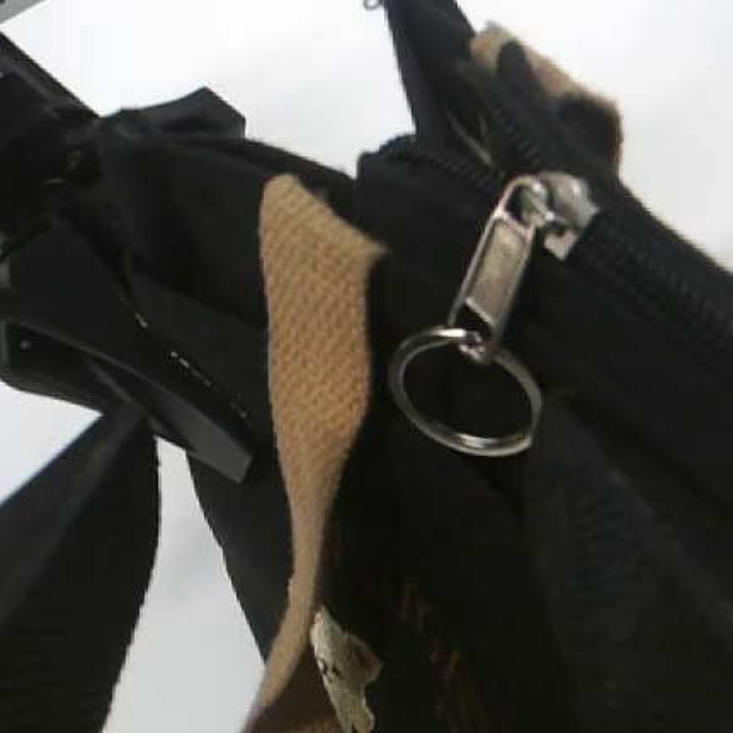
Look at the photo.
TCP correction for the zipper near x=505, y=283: right by 20 millimetres, up by 30 millimetres
